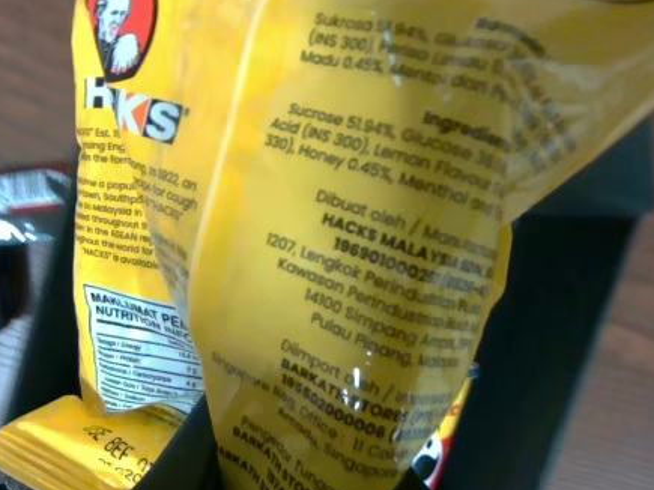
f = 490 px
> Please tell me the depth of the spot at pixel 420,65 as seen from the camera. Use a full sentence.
Seen from the camera, the spot at pixel 420,65 lies at a depth of 6.2 centimetres.
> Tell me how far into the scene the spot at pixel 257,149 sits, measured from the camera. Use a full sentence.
Along the camera's viewing axis, the spot at pixel 257,149 is 7.1 centimetres out.
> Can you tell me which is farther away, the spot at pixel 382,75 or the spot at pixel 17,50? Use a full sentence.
Checking the spot at pixel 382,75 against the spot at pixel 17,50, the farther from the camera turns out to be the spot at pixel 17,50.
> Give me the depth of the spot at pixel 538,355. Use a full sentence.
From where the picture was taken, the spot at pixel 538,355 is about 20.5 centimetres away.
